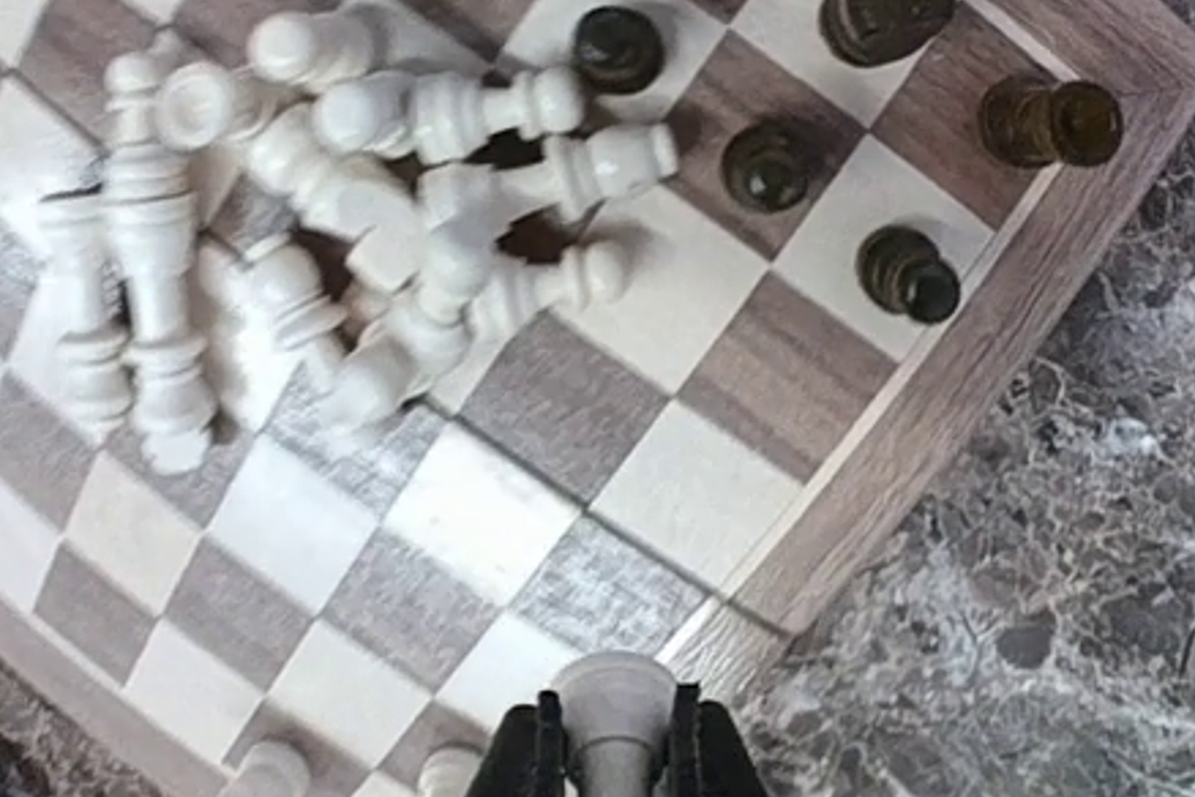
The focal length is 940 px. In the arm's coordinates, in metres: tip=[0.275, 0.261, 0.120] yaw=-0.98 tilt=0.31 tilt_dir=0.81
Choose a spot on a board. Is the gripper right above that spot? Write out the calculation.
Board: at (664, 470)
Where the gripper would land: (644, 480)
Gap right in the image: about 0.004 m
Gap up in the image: about 0.002 m
Image right, in the arm's axes = (cos(yaw), sin(yaw)) = (cos(-0.98), sin(-0.98)) = (0.557, -0.830)
Image up, in the arm's axes = (-sin(yaw), cos(yaw)) = (0.830, 0.557)
Move = gap right * image right + gap up * image up = 0.004 * (0.557, -0.830) + 0.002 * (0.830, 0.557) = (0.004, -0.002) m
New position = tip + move = (0.275, 0.261) + (0.004, -0.002) = (0.279, 0.259) m
Length of the move = sqrt(0.004^2 + (-0.002)^2) = 0.004 m
Lined up (within 0.02 m)? 0.004 < 0.02, so yes
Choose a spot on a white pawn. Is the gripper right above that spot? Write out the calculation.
White pawn: at (590, 277)
Where the gripper would land: (644, 480)
Gap right in the image: about -0.009 m
Gap up in the image: about 0.041 m
Image right, in the arm's axes = (cos(yaw), sin(yaw)) = (cos(-0.98), sin(-0.98)) = (0.557, -0.830)
Image up, in the arm's axes = (-sin(yaw), cos(yaw)) = (0.830, 0.557)
Move = gap right * image right + gap up * image up = -0.009 * (0.557, -0.830) + 0.041 * (0.830, 0.557) = (0.029, 0.030) m
New position = tip + move = (0.275, 0.261) + (0.029, 0.030) = (0.304, 0.291) m
Length of the move = sqrt(0.029^2 + 0.030^2) = 0.042 m
Lined up (within 0.02 m)? 0.042 >= 0.02, so no
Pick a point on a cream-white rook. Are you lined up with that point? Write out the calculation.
Cream-white rook: at (94, 345)
Where the gripper would land: (644, 480)
Gap right in the image: about -0.108 m
Gap up in the image: about 0.026 m
Image right, in the arm's axes = (cos(yaw), sin(yaw)) = (cos(-0.98), sin(-0.98)) = (0.557, -0.830)
Image up, in the arm's axes = (-sin(yaw), cos(yaw)) = (0.830, 0.557)
Move = gap right * image right + gap up * image up = -0.108 * (0.557, -0.830) + 0.026 * (0.830, 0.557) = (-0.039, 0.104) m
New position = tip + move = (0.275, 0.261) + (-0.039, 0.104) = (0.236, 0.365) m
Length of the move = sqrt((-0.039)^2 + 0.104^2) = 0.111 m
Lined up (within 0.02 m)? 0.111 >= 0.02, so no
